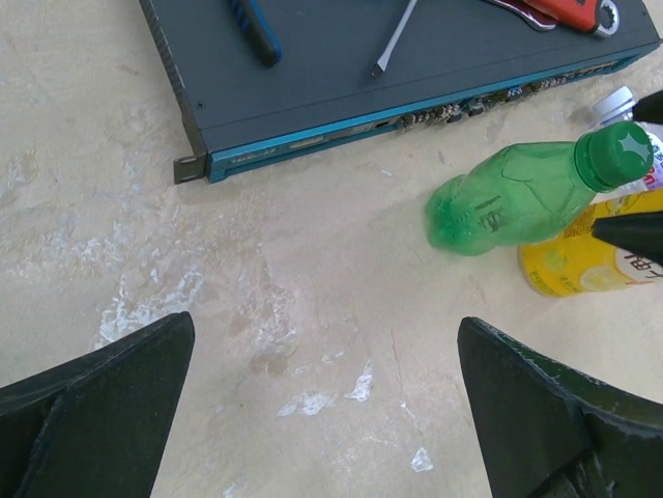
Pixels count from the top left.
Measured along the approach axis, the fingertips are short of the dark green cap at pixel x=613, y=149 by 9.4 cm.
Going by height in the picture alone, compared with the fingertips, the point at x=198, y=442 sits lower.
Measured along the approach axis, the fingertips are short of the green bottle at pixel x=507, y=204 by 11.5 cm.
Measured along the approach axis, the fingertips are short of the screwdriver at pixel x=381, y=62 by 20.9 cm.
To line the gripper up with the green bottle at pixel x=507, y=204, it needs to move 10.2 cm to the right.
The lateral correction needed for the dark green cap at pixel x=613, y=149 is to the right.
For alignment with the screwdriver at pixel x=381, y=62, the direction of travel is right.
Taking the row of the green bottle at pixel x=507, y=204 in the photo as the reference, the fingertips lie below it.
